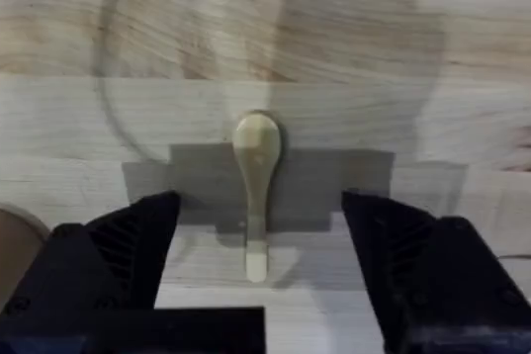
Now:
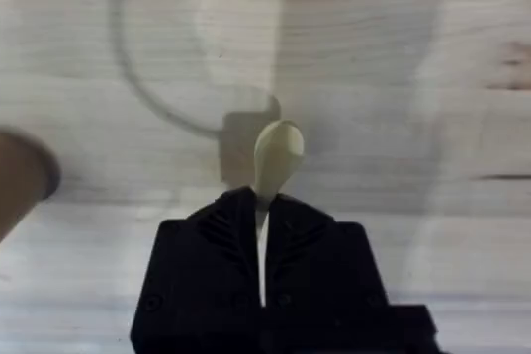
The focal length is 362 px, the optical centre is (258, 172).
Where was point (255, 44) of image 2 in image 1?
[261, 128]
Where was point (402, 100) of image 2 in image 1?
[414, 181]
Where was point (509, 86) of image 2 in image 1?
[525, 168]
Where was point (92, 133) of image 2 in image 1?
[91, 212]
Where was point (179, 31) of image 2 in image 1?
[183, 115]
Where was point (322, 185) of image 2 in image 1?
[331, 263]
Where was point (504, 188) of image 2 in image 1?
[524, 267]
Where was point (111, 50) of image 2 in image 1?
[113, 133]
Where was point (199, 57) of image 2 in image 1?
[203, 140]
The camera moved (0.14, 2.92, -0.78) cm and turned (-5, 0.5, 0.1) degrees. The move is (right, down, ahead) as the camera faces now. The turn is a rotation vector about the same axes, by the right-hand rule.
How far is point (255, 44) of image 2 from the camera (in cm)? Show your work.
In image 1: (261, 128)
Lens distortion: small
Corrected for the turn = (261, 128) rotated by (5, -0.5, -0.1) degrees = (258, 96)
Disparity in y = 96 - 44 = 52 px
Pixels from centre = 96 - 172 = -76 px
Depth = (focal length * move down - pixels from centre * move ahead) / disparity = (362 * 2.92 - (-76) * (-0.78)) / 52 = (1057.04 - 59.28) / 52 = 997.76 / 52 = 19.2 cm
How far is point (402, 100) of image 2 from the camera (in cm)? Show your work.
In image 1: (414, 181)
Lens distortion: small
Corrected for the turn = (414, 181) rotated by (5, -0.5, -0.1) degrees = (411, 149)
Disparity in y = 149 - 100 = 49 px
Pixels from centre = 149 - 172 = -23 px
Depth = (focal length * move down - pixels from centre * move ahead) / disparity = (362 * 2.92 - (-23) * (-0.78)) / 49 = (1057.04 - 17.94) / 49 = 1039.1 / 49 = 21.2 cm
